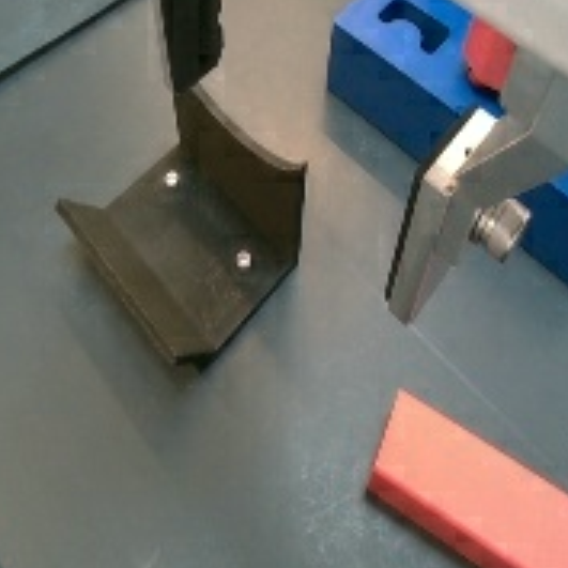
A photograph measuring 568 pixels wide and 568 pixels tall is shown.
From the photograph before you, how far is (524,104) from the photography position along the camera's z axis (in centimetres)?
9.8

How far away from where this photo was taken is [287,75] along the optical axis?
42.5 cm

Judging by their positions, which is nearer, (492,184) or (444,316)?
(492,184)

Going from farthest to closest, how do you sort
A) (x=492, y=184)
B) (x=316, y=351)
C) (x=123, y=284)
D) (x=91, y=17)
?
1. (x=91, y=17)
2. (x=316, y=351)
3. (x=123, y=284)
4. (x=492, y=184)

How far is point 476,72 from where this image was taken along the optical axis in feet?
1.119

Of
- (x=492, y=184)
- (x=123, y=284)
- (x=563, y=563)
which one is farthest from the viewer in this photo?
(x=123, y=284)

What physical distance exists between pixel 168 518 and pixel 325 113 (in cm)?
26.0

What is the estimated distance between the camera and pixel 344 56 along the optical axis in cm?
38.8

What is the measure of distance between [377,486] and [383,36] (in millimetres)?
244

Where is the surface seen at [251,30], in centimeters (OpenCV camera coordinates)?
(-2.9, -17.4, 45.0)

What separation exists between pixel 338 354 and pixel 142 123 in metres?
0.211

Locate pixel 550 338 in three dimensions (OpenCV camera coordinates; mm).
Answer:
(172, 26, 329)

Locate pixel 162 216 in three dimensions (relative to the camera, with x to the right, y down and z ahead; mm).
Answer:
(-86, -36, 349)

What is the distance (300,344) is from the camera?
0.320 metres

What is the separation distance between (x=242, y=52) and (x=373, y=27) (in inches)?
4.74

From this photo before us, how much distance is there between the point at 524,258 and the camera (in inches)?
13.96

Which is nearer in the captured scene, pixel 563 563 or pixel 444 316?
pixel 563 563

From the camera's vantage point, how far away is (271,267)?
1.097 feet

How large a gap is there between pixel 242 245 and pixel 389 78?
0.145m

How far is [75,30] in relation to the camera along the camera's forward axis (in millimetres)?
438

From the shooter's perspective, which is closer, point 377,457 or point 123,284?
point 377,457

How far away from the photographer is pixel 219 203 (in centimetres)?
35.4

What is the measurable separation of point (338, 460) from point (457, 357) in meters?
0.093
